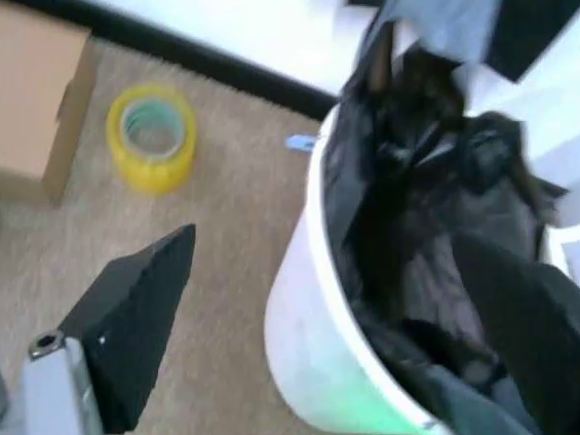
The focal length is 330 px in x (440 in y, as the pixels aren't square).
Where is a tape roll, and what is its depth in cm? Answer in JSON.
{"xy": [150, 122], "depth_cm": 52.3}
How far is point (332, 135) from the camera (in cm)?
26.7
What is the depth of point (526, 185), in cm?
31.6
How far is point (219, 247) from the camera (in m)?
0.500
